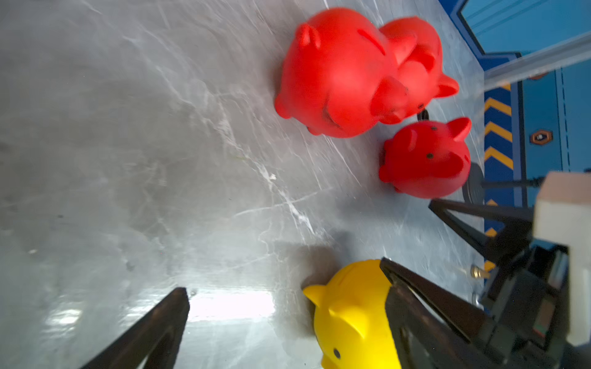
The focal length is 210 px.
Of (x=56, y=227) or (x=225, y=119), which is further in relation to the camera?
(x=225, y=119)

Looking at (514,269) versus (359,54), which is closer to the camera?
(359,54)

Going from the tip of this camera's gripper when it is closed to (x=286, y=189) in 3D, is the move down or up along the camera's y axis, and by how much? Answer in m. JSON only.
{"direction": "up", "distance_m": 0.042}

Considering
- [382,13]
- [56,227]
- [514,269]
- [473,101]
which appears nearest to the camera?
[56,227]

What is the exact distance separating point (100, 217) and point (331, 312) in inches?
7.83

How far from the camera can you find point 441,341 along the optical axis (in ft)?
0.216

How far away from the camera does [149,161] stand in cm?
16.6

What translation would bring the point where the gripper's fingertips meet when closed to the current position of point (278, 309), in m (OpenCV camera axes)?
(-0.011, 0.080, 0.129)

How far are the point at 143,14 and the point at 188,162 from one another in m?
0.116

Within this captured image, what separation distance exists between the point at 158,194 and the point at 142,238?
0.034m

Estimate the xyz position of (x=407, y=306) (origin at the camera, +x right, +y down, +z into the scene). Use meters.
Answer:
(0.047, 0.047, 0.083)

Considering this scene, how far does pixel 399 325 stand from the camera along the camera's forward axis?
8.8cm

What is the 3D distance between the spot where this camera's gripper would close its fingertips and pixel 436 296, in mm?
127

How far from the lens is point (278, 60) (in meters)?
0.236

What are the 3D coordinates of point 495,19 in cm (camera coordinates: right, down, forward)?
(54.9, -40.4, 54.8)

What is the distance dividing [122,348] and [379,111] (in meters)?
0.205

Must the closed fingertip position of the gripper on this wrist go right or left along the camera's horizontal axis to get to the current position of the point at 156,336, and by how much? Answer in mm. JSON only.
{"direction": "left", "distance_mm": 45}

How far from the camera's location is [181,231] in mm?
177

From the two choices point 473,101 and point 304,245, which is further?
point 473,101

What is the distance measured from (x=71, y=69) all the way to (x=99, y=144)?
0.166ft

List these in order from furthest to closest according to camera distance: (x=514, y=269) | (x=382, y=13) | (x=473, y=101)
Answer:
(x=473, y=101)
(x=382, y=13)
(x=514, y=269)

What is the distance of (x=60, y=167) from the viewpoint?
0.456 feet

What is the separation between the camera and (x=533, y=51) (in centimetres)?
61.7

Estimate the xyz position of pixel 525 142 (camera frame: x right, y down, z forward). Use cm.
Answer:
(71.2, -10.9, 62.0)

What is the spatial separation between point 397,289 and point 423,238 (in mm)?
381

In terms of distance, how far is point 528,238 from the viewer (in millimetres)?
181

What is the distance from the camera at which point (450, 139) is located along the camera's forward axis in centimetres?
26.1
